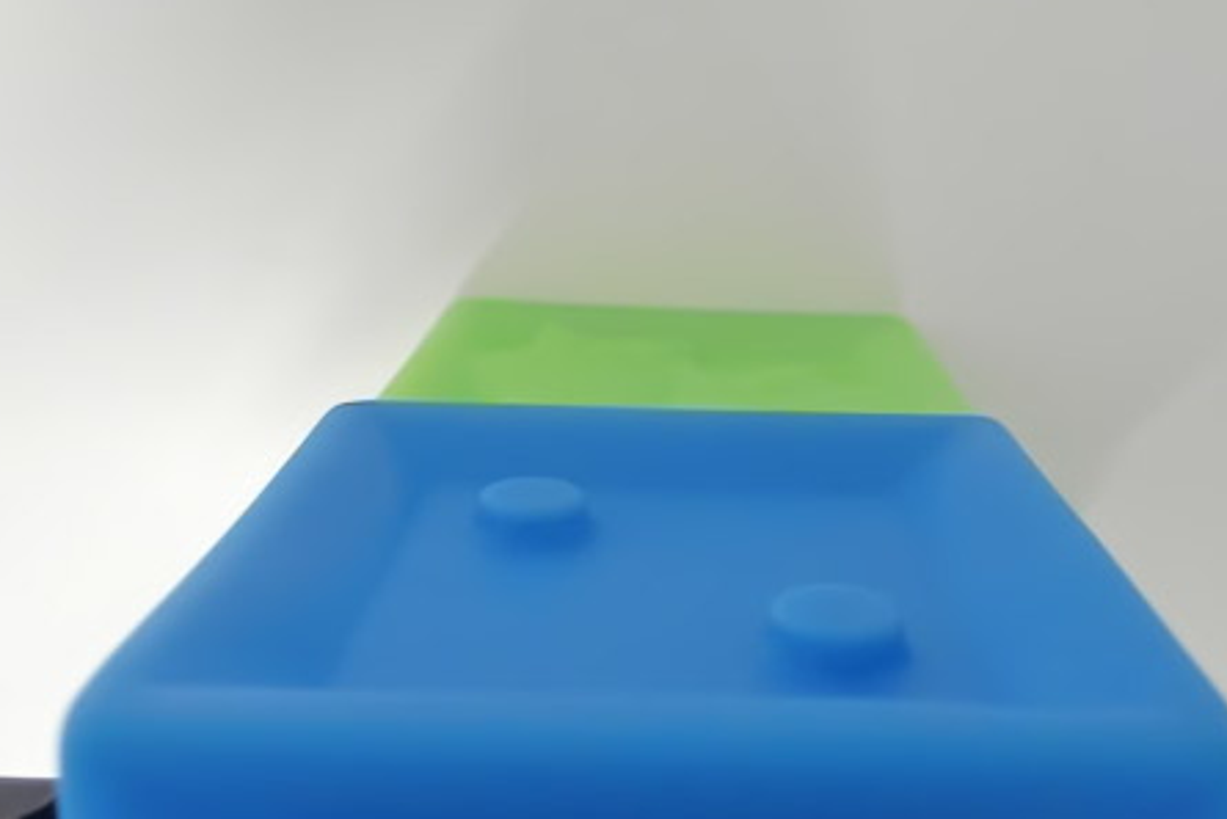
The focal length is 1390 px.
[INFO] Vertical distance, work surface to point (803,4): 0.000 meters.
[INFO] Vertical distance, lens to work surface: 0.157 meters.
